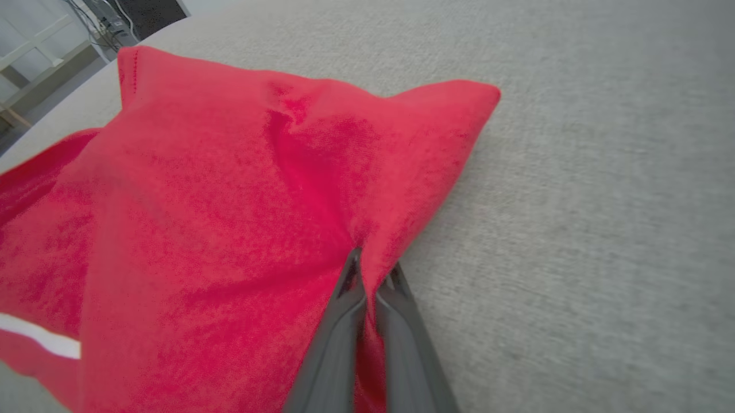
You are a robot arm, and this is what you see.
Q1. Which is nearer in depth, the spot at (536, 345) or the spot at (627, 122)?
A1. The spot at (536, 345)

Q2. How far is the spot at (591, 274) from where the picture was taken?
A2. 92 mm

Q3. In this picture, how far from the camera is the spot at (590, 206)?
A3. 103 mm

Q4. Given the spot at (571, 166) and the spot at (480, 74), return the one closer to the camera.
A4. The spot at (571, 166)

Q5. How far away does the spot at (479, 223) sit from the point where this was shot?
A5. 111 mm

